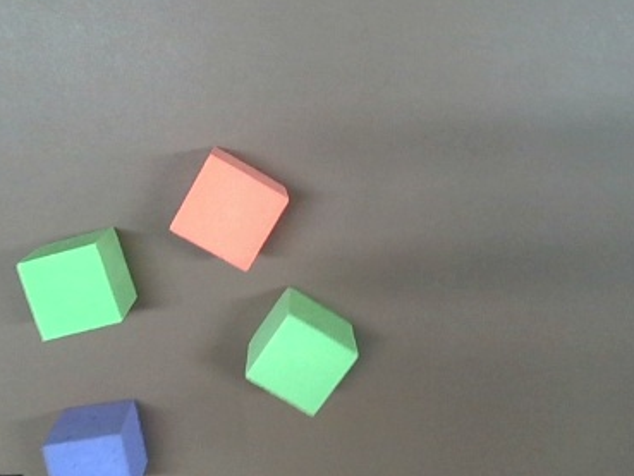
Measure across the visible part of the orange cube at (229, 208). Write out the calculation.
Real size ≈ 6.2 cm
Edges: (191, 187), (271, 231)
Size in pixels = √((271 − 191)² + (231 − 187)²) = 91 px
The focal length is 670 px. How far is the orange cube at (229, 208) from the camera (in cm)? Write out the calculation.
Depth = focal length × real size ÷ size in pixels = 670 × 6.2 ÷ 91 = 45.6 cm
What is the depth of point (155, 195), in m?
0.51
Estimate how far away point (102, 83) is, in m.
0.48
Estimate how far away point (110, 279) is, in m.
0.47
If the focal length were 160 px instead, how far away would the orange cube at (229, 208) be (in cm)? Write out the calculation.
Depth = focal length × real size ÷ size in pixels = 160 × 6.2 ÷ 91 = 10.9 cm
